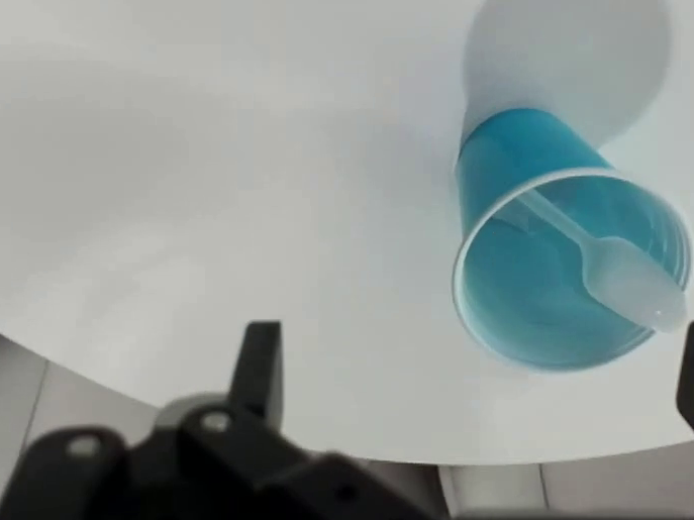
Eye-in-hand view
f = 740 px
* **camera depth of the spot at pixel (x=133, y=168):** 39 cm.
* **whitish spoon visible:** Yes.
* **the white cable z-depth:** Can't see any white cable.
